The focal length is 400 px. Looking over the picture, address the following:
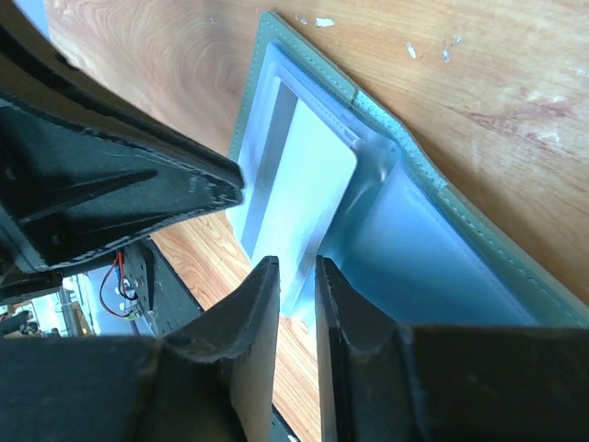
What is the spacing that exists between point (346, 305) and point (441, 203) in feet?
0.13

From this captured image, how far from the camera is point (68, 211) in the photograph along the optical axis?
153mm

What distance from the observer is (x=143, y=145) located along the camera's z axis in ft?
0.47

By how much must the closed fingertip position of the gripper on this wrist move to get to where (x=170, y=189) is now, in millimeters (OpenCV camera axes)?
(-43, -30, 6)

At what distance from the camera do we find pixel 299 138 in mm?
141

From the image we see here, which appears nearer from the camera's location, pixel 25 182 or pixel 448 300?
pixel 448 300

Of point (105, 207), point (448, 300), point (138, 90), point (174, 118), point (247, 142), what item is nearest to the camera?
point (448, 300)

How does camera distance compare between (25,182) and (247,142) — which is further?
(247,142)

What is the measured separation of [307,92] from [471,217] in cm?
6.7

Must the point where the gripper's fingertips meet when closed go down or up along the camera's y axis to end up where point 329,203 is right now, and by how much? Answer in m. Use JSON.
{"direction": "up", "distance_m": 0.023}

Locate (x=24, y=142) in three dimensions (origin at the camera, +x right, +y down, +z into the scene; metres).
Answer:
(-0.094, -0.027, 0.136)

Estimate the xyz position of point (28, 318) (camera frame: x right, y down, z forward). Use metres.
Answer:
(-0.855, 0.312, 1.264)

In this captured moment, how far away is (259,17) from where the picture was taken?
0.16m

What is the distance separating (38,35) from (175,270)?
0.722ft

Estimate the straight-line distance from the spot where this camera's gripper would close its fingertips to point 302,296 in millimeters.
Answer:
23

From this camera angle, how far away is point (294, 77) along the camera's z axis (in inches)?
5.43

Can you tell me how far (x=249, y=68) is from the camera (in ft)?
0.56

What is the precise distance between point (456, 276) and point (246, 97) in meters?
0.12

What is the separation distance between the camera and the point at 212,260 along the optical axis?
0.26 m

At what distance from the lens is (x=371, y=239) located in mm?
128

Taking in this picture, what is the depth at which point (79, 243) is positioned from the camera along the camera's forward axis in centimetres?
15.7

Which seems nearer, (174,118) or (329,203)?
(329,203)

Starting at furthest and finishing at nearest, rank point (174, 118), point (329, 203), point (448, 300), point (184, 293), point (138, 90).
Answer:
point (184, 293) → point (138, 90) → point (174, 118) → point (329, 203) → point (448, 300)

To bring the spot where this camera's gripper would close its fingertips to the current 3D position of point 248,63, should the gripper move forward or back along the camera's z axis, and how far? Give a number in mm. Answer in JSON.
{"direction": "forward", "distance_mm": 25}

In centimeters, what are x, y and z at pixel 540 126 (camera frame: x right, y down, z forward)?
(5.6, -2.2, 8.9)

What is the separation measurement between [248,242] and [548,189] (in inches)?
5.14

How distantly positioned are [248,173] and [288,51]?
0.183ft
